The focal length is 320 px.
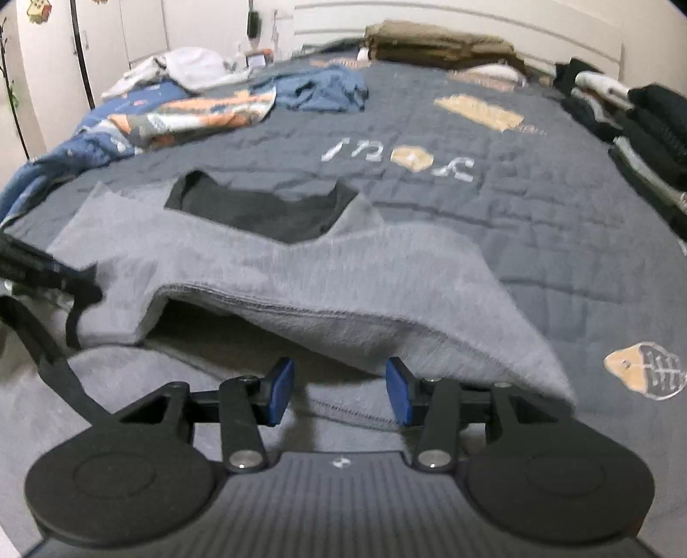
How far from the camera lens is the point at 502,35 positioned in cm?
105.3

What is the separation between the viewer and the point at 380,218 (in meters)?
0.288

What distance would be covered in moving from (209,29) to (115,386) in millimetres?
2365

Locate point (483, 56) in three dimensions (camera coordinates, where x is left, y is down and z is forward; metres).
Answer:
(-0.584, -0.931, 1.012)

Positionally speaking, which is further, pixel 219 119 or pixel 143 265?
pixel 219 119

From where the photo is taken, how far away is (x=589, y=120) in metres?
0.638

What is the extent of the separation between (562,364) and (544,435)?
0.580 ft

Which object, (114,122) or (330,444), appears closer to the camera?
(330,444)

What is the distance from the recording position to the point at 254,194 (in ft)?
1.100

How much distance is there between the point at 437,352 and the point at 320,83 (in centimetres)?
67.4

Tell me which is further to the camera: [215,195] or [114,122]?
[114,122]

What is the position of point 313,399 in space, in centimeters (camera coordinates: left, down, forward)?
(1.6, 6.7, 16.9)

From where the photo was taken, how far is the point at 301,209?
1.010 ft

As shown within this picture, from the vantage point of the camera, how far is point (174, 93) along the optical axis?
85.4 centimetres

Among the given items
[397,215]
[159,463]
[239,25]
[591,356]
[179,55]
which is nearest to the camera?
[159,463]

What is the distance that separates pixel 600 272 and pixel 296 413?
0.309 metres

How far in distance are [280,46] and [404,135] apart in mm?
1666

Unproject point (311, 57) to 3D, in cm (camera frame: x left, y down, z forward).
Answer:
(14.4, -103.6, 124.1)

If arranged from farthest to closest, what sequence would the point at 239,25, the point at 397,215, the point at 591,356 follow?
the point at 239,25, the point at 397,215, the point at 591,356

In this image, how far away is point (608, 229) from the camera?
0.300m

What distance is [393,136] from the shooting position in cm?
46.5

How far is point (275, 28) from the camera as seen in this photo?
1.471 meters

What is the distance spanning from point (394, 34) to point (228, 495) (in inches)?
56.73
